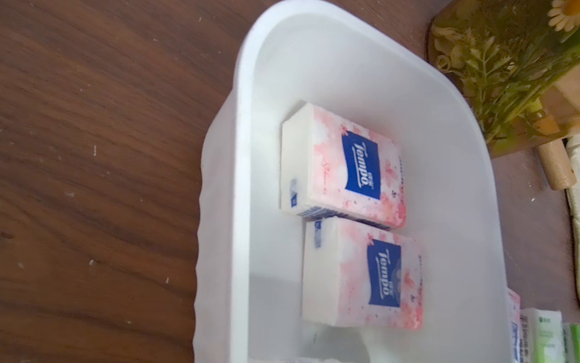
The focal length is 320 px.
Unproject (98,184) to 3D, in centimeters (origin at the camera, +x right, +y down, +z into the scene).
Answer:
(-8.4, 0.1, 13.1)

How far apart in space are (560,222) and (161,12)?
509 mm

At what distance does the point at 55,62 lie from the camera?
135 mm

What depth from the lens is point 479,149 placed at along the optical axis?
0.685 feet

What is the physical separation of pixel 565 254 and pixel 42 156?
1.834ft

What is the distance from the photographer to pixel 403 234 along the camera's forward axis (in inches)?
8.59

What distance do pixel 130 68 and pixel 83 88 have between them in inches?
0.99

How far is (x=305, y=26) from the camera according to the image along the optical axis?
160 millimetres

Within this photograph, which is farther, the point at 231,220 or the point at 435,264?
the point at 435,264

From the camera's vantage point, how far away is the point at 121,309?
0.397ft

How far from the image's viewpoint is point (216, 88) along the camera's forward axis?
18.4 centimetres

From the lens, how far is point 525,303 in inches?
14.05

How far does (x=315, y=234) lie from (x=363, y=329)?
0.066m

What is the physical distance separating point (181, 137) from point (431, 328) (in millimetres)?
178

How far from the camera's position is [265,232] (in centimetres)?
17.3

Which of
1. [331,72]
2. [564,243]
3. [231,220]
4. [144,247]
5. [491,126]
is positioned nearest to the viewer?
[231,220]

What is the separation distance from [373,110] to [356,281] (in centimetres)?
9.6

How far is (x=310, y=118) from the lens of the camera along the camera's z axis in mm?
182

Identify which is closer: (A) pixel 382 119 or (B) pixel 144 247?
(B) pixel 144 247

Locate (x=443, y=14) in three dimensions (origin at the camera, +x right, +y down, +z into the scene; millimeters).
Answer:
(137, -139, 355)

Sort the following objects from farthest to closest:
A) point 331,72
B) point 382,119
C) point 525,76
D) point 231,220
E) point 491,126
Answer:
1. point 491,126
2. point 525,76
3. point 382,119
4. point 331,72
5. point 231,220

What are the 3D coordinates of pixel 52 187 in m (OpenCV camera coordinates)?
(-0.097, 0.002, 0.119)

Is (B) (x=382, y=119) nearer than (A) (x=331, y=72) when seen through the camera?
No
